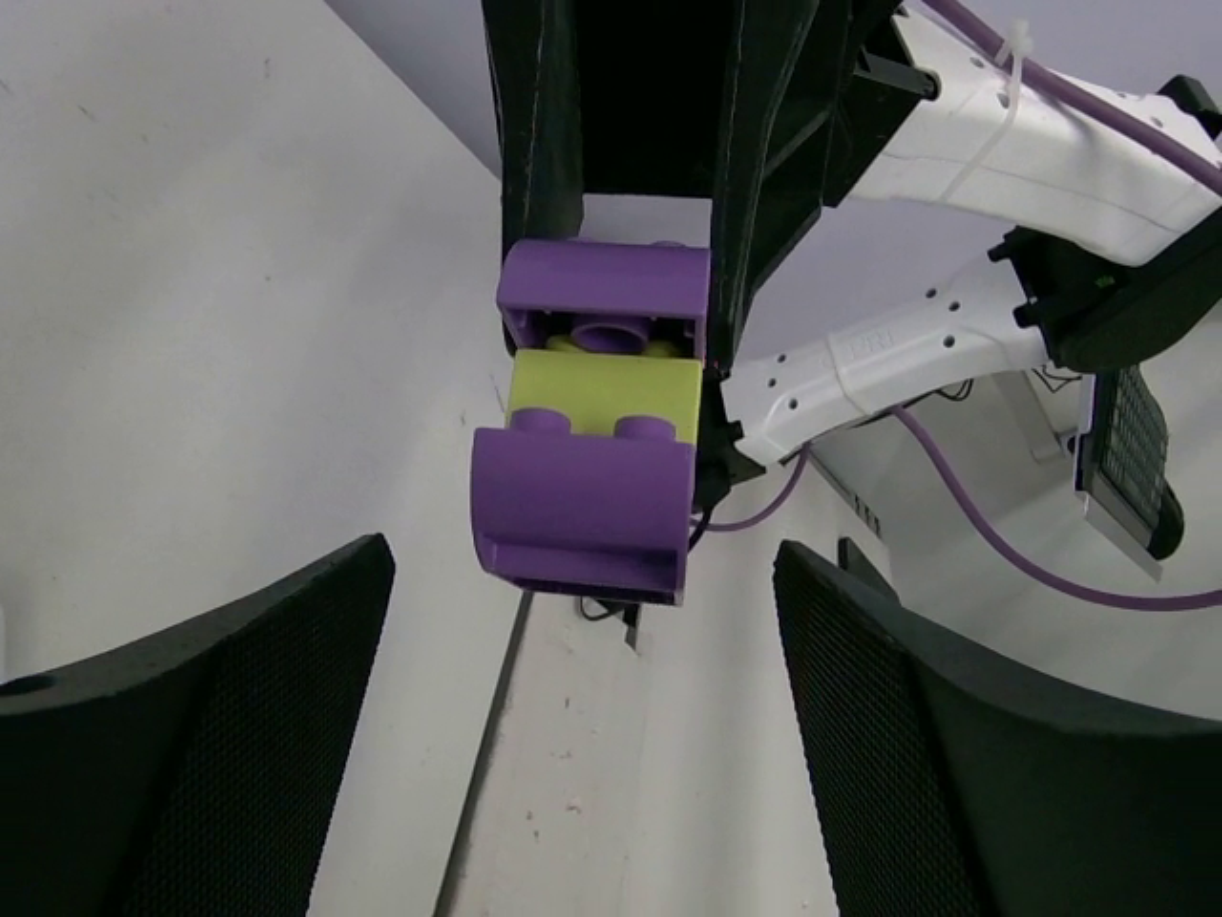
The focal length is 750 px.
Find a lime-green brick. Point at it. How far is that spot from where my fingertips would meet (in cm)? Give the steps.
Where the fingertips would meet: at (578, 552), depth ≈ 14.9 cm
Lime-green brick: at (596, 390), depth ≈ 11.5 cm
Ahead = object depth - fingertip depth = 11.5 - 14.9 = -3.4 cm
Right of the fingertips ≈ 0.4 cm
Down from the fingertips ≈ -2.9 cm
Total distance = √(ahead² + right² + down²) = √((-3.4)² + 0.4² + (-2.9)²) = 4.5 cm
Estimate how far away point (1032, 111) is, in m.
0.30
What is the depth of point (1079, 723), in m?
0.07
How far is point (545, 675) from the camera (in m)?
0.50
